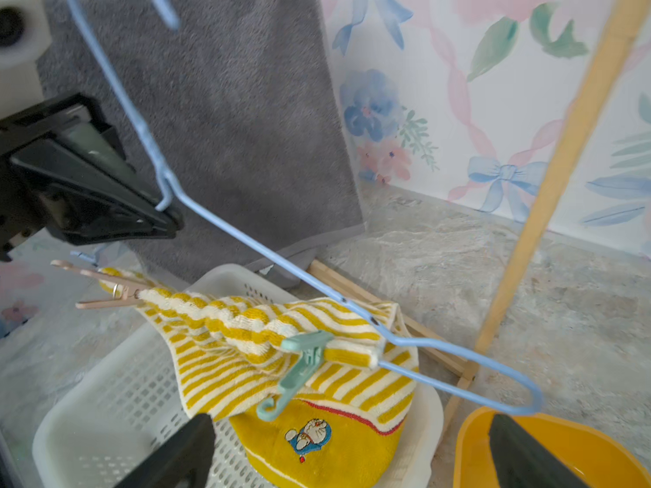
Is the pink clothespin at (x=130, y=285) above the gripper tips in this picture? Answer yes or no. Yes.
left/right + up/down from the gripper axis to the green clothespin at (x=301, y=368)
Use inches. To center the green clothespin at (x=301, y=368) on the tool axis, the gripper moves 1.4 in to the left and 2.2 in down.
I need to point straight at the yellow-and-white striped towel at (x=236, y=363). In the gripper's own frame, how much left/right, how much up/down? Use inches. It's 3.6 in to the left and 3.0 in down in the gripper's frame.
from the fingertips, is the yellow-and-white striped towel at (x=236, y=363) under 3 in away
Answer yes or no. No
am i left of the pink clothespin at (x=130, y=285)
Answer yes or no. No
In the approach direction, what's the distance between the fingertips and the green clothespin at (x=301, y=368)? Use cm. 7.8 cm from the fingertips.
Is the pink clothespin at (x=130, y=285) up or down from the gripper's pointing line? For pointing at the pink clothespin at (x=130, y=285), the required vertical shift in the gripper's own frame is down.
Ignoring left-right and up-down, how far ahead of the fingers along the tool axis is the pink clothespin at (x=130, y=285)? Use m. 0.161 m ahead.
